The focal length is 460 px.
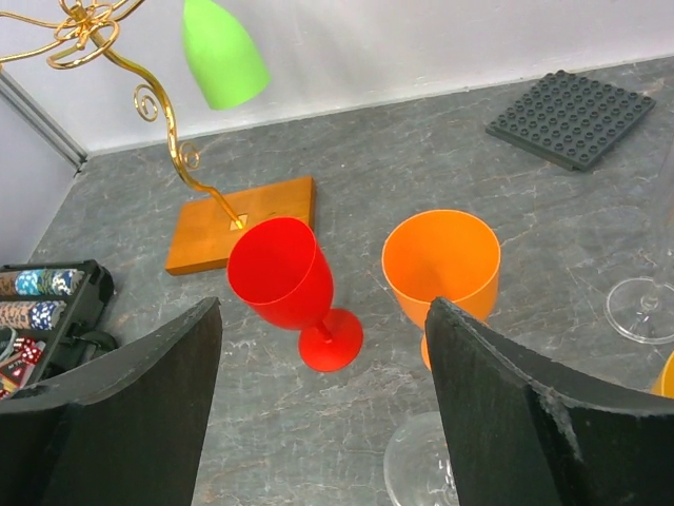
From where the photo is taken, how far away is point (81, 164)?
948 mm

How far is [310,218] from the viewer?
1.965ft

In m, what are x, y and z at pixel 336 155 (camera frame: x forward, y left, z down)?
(0.680, 0.001, -0.145)

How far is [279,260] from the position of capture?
425 mm

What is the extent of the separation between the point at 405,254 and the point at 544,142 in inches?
11.75

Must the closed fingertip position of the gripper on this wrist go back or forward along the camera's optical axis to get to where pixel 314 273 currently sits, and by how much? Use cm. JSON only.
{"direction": "forward", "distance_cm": 21.3}

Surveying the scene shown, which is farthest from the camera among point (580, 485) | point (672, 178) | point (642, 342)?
point (642, 342)

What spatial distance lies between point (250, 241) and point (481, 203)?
0.294m

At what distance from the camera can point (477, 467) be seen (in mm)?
99

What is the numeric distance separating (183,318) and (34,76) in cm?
91.7

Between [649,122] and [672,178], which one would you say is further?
[649,122]

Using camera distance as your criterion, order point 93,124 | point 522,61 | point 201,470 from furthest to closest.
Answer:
point 93,124 → point 522,61 → point 201,470

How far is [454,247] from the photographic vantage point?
374 mm

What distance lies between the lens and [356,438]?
437mm

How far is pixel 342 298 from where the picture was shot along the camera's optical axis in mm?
532

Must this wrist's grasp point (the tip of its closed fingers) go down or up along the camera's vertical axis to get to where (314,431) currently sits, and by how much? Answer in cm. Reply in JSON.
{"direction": "down", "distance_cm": 16.1}

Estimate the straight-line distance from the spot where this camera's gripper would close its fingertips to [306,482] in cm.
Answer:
34.2

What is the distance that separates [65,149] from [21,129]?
8.6 centimetres

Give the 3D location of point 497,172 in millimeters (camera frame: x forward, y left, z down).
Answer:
(569, -200, -100)

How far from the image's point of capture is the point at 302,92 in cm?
75.4

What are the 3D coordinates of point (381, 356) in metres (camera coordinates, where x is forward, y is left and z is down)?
(0.476, -0.047, 0.108)

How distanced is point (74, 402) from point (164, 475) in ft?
0.128

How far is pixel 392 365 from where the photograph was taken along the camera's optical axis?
46.7 centimetres

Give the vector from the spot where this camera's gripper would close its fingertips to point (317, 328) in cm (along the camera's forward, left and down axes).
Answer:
(33.6, 1.6, 6.3)

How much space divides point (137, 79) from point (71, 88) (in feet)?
0.468

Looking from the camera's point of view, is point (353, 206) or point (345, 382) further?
point (353, 206)

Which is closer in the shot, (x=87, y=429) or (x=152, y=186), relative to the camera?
(x=87, y=429)
